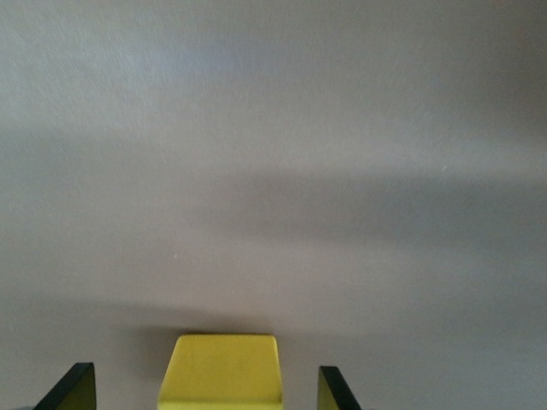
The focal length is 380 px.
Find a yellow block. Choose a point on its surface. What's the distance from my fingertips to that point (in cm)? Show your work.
Where the fingertips would meet: at (210, 375), depth: about 16.4 cm
Yellow block: at (220, 397), depth: about 14.9 cm
Forward = object depth - fingertip depth = 14.9 - 16.4 = -1.5 cm
Right of the fingertips: about 0.5 cm
Down from the fingertips: about 0.4 cm
Total distance = sqrt(forward^2 + right^2 + down^2) = sqrt((-1.5)^2 + 0.5^2 + 0.4^2) = 1.6 cm
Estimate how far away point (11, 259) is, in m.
0.185
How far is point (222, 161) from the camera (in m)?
0.171
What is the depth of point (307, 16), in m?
0.155
